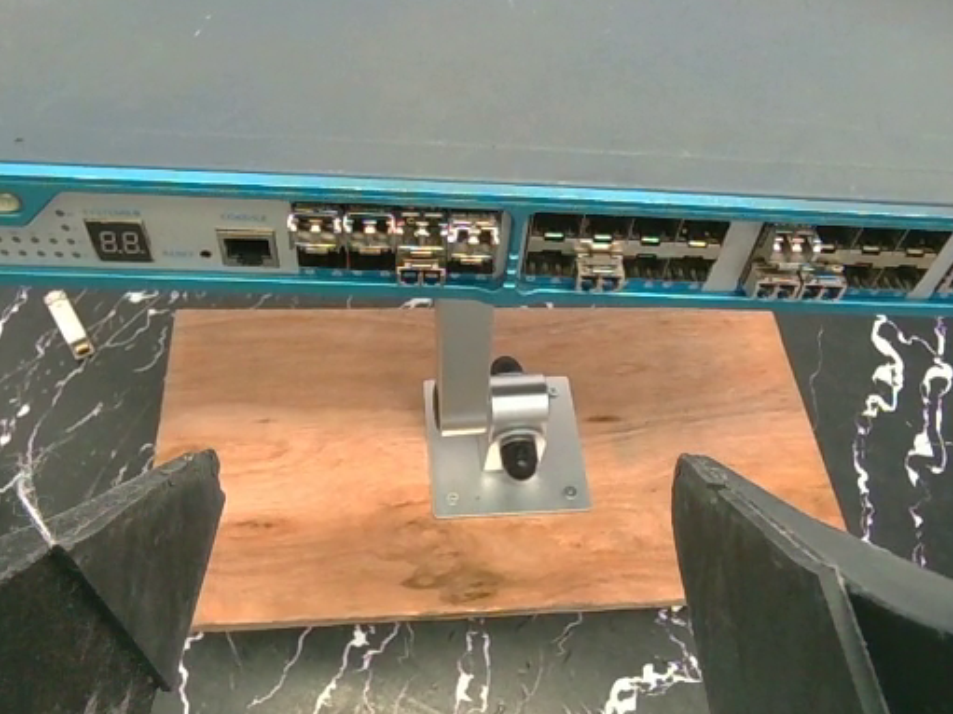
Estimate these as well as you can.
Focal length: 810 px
in the frame, does the console port seen at [247, 245] sit left or right of the small metal bracket seen at [506, 459]?
Answer: Left
From the brown wooden board seen at [291, 394], is the gripper toward the left or right edge of the image?
Answer: Right
would the console port seen at [247, 245] travel farther from the camera or closer to it on its way to the small metal bracket seen at [506, 459]?
Answer: Farther
The direction from the console port seen at [247, 245] to the small metal bracket seen at [506, 459] in the image: down or up?
Answer: Down
quick one: in the image, would the console port seen at [247, 245] go down or up to get to the brown wooden board seen at [291, 394]?
Answer: Down
Compared with the console port seen at [247, 245], is the brown wooden board seen at [291, 394] closer to the camera or farther from it?
Answer: Farther
